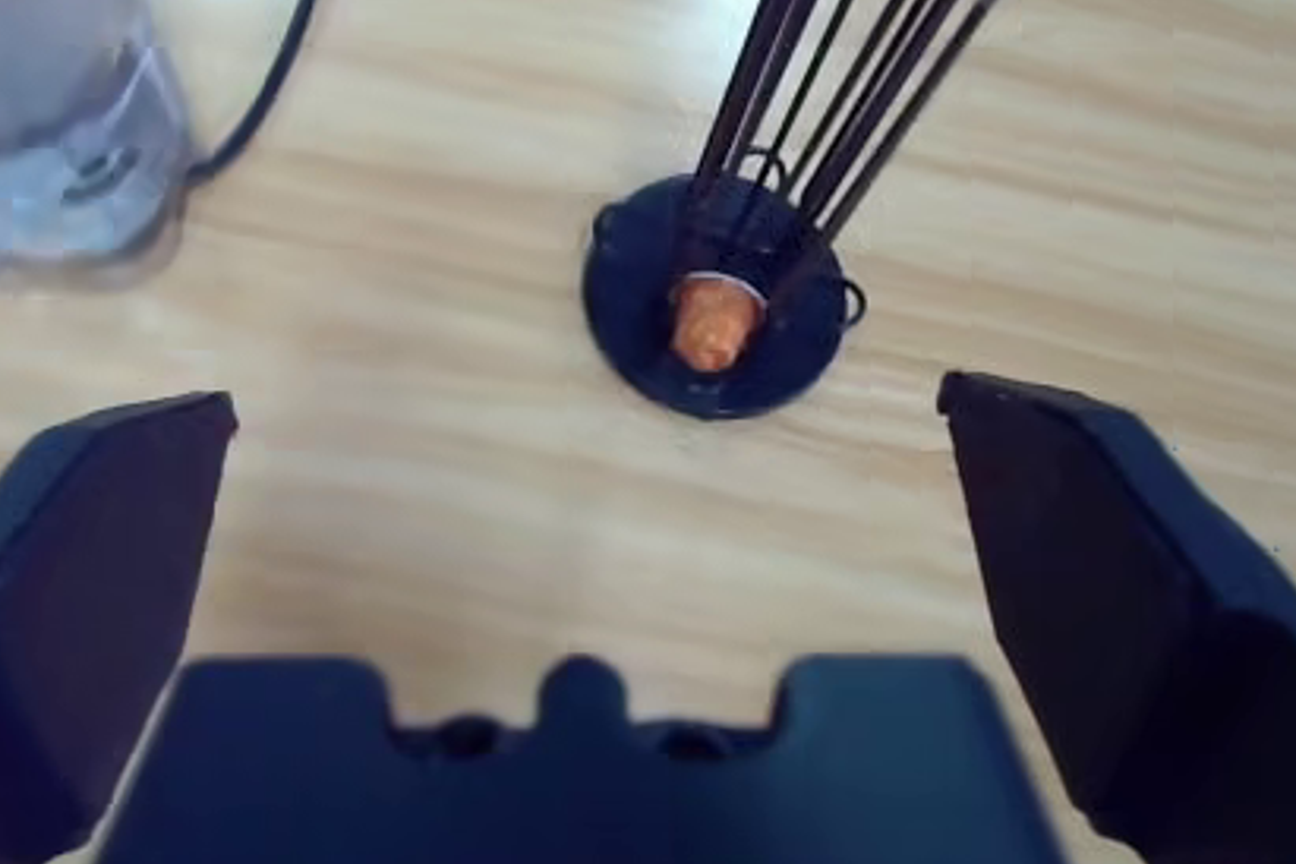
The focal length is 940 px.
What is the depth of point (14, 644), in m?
0.075
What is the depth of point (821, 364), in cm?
38.0
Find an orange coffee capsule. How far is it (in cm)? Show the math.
Pixel: (717, 307)
Endpoints: (689, 364), (732, 279)
Size in pixels = sqrt((732 - 689)^2 + (364 - 279)^2) = 95 px
True size ≈ 3.5 cm
Depth = focal length * true size / size in pixels = 940 * 3.5 / 95 = 34.6 cm
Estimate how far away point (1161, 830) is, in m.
0.082
